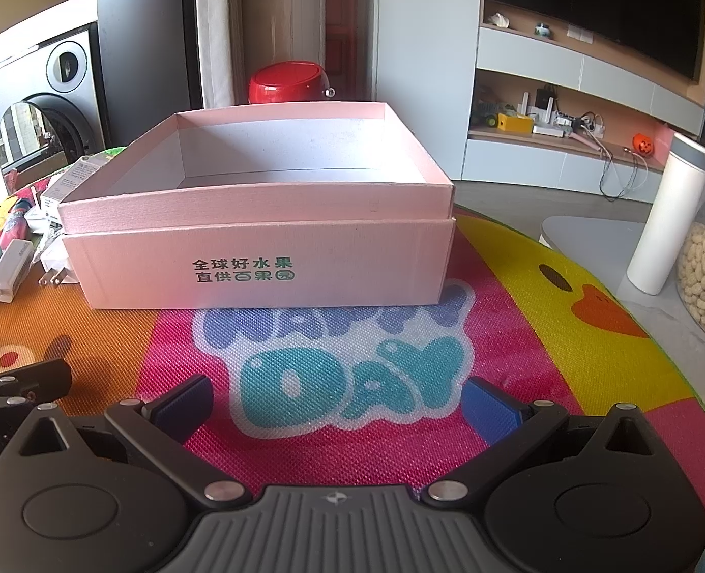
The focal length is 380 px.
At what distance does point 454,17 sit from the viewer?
48.43 inches

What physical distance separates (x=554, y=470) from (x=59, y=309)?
252 mm

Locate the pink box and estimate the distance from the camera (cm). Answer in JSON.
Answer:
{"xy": [261, 231], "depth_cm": 16.5}

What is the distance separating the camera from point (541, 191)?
1.707 metres

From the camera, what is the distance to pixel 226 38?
2.929ft

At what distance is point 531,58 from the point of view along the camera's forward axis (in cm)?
132.9

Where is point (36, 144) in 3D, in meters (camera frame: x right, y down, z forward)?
(-1.315, -0.600, 1.087)

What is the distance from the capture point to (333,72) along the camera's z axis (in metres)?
1.486

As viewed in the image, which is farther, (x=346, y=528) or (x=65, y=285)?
(x=65, y=285)

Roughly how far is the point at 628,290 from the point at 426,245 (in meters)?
0.427

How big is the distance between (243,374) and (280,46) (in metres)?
1.385

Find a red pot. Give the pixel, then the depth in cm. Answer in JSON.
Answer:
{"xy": [289, 82], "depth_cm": 98.3}

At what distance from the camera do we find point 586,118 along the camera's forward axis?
1.710 m

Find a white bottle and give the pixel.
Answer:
[665, 216]

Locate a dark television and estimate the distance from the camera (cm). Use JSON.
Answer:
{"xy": [596, 12], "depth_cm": 120.6}

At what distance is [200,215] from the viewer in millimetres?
159

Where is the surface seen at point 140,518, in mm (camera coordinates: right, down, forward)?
(-32, 36, 43)

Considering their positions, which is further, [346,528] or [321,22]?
[321,22]

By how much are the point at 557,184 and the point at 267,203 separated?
195.2 centimetres

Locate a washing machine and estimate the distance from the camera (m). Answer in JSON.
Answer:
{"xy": [50, 109], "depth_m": 0.824}

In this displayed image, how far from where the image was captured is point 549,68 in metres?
1.354

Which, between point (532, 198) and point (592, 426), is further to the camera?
point (532, 198)
